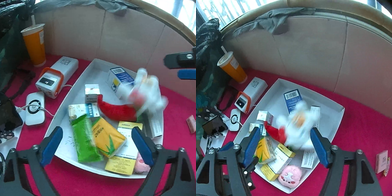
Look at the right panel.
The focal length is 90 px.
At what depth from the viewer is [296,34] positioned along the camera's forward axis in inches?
7.66

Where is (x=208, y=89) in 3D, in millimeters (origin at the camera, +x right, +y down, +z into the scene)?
(-451, -56, 337)

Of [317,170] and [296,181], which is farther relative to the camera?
[317,170]

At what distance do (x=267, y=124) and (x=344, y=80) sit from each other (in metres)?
0.266

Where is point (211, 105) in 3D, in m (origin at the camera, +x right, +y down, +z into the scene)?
(-0.465, 0.035, 0.372)

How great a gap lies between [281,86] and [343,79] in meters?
0.226

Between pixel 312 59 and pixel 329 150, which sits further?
pixel 312 59

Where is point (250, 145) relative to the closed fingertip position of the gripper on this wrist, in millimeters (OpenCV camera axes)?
(-31, 1, -52)

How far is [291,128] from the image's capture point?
19.3 centimetres

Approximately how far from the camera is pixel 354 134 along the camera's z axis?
0.237 meters

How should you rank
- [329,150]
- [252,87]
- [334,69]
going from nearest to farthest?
1. [329,150]
2. [334,69]
3. [252,87]

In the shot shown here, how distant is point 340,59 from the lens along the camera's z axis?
0.200 m

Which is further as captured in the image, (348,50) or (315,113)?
(315,113)

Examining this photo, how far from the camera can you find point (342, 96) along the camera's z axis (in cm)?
30.9

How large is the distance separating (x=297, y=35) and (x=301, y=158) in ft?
1.107

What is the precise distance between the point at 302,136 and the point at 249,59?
404 mm

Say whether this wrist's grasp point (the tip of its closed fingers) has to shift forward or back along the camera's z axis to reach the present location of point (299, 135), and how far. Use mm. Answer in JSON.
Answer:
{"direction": "forward", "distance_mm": 59}

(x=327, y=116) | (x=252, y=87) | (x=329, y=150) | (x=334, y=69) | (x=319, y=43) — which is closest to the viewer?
(x=329, y=150)

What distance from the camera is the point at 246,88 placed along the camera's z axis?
34.2cm

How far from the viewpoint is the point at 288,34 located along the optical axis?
204mm

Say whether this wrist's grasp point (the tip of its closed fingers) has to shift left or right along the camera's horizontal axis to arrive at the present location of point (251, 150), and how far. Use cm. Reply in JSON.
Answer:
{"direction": "left", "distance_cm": 3.1}

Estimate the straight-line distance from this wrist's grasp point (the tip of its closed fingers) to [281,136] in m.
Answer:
0.126

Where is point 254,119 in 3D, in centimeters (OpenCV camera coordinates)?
(-14.0, 7.7, 30.2)

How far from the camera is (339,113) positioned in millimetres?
273

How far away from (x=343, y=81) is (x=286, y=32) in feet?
0.708

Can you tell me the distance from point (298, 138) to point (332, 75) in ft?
0.668

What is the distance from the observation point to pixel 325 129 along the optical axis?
0.865 feet
